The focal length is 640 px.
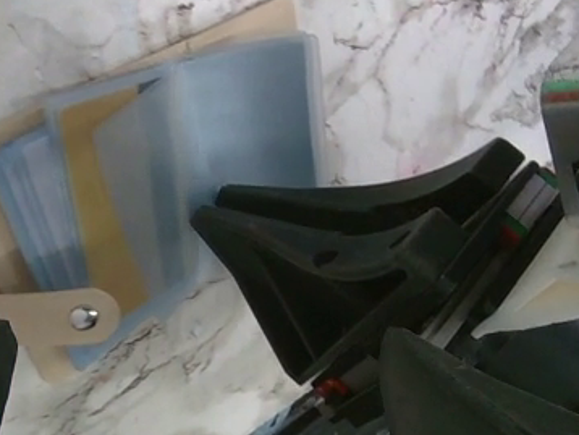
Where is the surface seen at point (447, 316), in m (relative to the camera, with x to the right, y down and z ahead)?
(0.040, 0.026, 0.167)

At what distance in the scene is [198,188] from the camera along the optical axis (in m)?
0.257

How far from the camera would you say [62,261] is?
22.2 centimetres

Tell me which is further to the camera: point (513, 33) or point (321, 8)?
point (513, 33)

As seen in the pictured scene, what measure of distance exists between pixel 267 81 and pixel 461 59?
166 millimetres

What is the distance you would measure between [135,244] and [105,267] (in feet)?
0.047

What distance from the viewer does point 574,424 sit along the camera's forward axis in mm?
90

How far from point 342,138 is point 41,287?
0.172m

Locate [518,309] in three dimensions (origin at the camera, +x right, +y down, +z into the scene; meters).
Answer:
(0.056, 0.023, 0.161)

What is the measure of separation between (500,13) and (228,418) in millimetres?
285

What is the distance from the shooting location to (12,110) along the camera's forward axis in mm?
202

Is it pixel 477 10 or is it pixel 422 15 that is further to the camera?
pixel 477 10

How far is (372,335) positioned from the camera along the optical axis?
7.56 inches

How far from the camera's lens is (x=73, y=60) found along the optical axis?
21.4 cm

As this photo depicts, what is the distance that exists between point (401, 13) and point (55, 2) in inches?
7.41

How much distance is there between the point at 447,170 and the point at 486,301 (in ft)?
0.166

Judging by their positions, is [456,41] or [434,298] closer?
[434,298]

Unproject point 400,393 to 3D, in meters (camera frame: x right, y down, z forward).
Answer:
(0.023, 0.037, 0.133)

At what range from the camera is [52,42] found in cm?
20.6

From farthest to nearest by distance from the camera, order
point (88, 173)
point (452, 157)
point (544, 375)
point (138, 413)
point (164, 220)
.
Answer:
point (452, 157) → point (138, 413) → point (164, 220) → point (88, 173) → point (544, 375)

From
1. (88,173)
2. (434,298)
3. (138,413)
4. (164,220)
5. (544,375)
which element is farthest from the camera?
(138,413)

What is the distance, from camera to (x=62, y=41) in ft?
0.684

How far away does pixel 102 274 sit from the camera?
0.234 m
